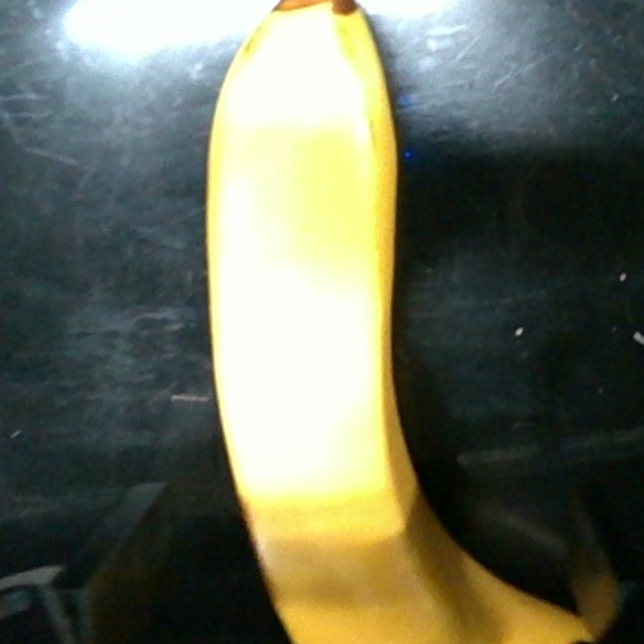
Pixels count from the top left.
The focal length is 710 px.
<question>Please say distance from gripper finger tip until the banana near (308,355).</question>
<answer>About 5.1 cm</answer>
